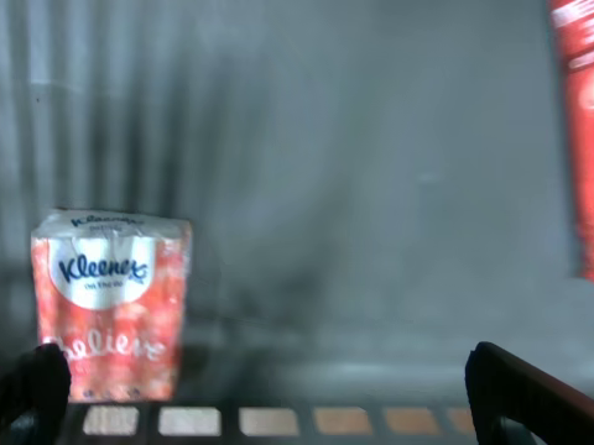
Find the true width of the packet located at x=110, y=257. 0.050 metres.
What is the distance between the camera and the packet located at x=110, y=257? 0.139 metres.
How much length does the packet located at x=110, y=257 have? 0.074 metres.
